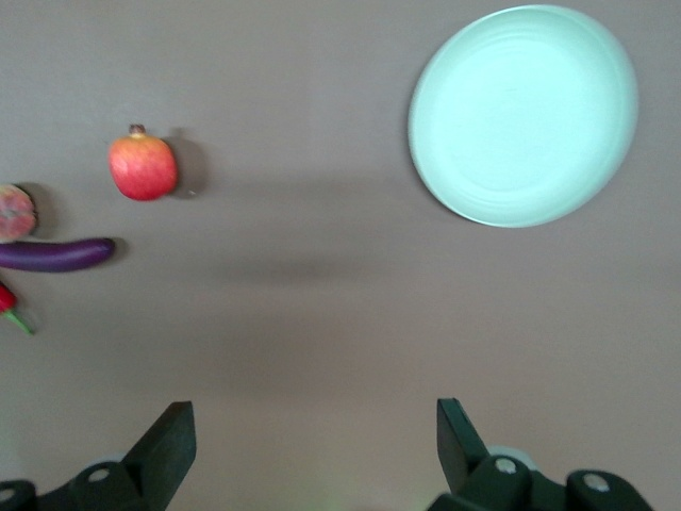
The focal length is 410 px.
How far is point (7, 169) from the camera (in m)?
0.55
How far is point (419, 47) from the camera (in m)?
0.45
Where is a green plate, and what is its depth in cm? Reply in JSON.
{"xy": [524, 116], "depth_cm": 45.2}
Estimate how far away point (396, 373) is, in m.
0.56
